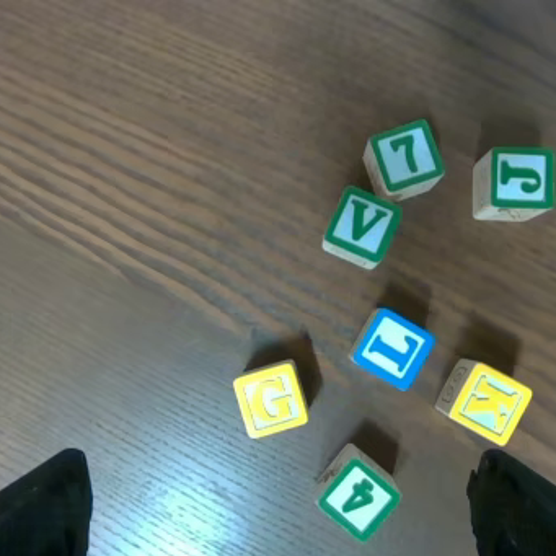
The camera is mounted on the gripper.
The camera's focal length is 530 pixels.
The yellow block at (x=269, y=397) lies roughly 161 mm from the fingertips.
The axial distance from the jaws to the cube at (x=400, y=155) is 191 mm.
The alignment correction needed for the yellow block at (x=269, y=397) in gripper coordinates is 2 mm to the left and 85 mm down.
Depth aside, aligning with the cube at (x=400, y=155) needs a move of 61 mm to the right and 19 mm up.
